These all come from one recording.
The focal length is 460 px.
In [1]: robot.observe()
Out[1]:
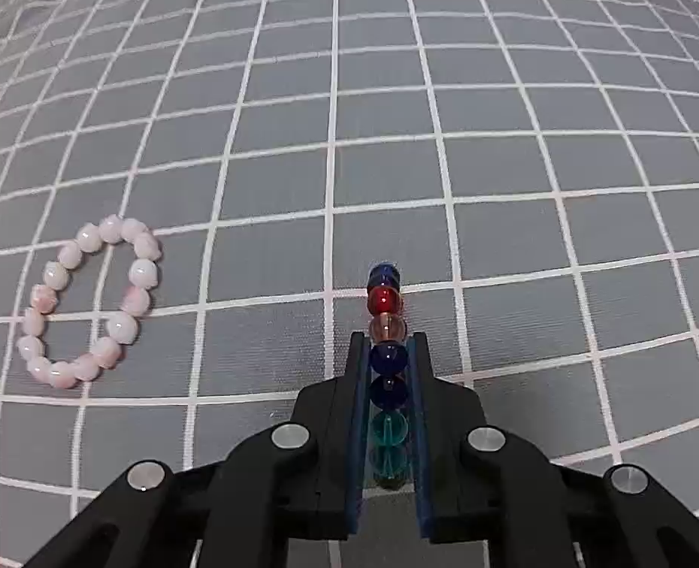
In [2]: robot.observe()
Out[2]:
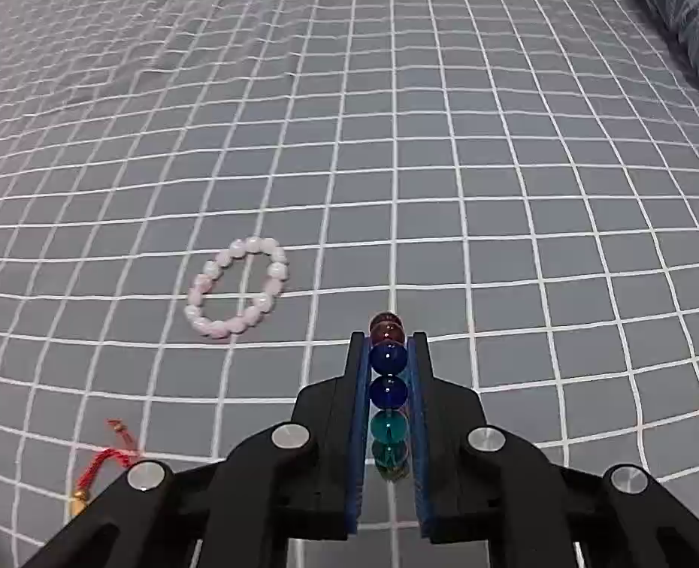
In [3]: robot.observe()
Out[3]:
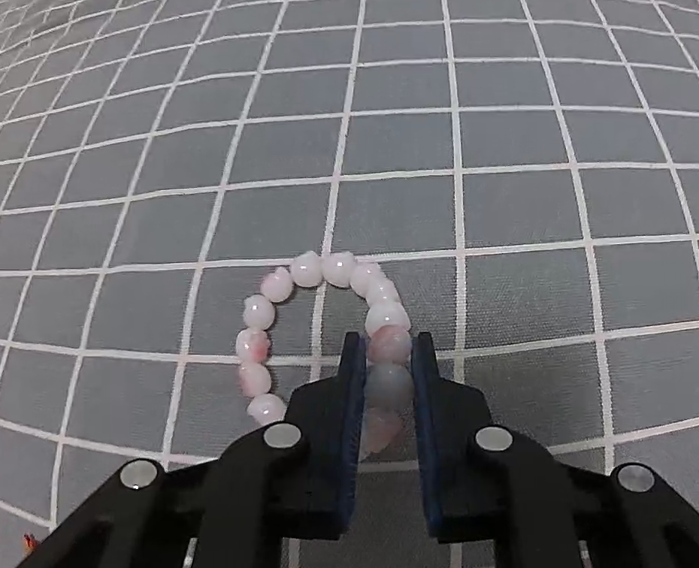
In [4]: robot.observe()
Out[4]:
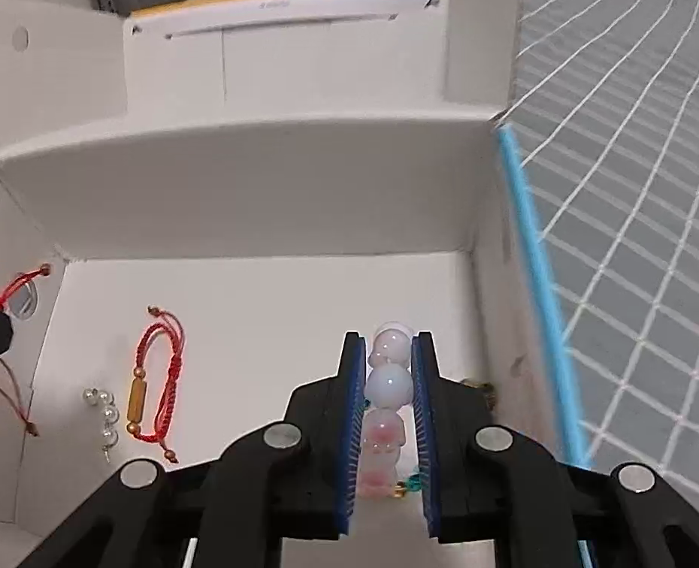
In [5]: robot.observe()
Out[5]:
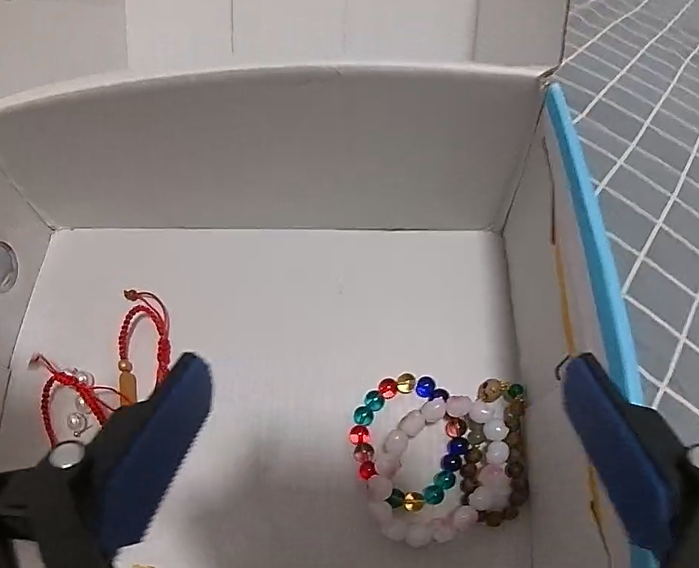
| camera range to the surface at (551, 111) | 16.9cm |
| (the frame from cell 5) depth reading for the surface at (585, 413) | 9.2cm |
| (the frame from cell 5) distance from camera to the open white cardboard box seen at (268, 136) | 21.8cm |
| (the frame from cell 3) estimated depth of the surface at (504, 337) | 14.9cm |
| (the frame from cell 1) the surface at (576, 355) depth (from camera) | 15.6cm |
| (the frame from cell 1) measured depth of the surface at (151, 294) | 17.7cm |
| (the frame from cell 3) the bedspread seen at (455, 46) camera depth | 21.3cm |
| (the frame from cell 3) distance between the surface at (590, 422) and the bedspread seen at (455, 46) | 19.0cm |
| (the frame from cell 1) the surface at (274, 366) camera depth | 16.3cm |
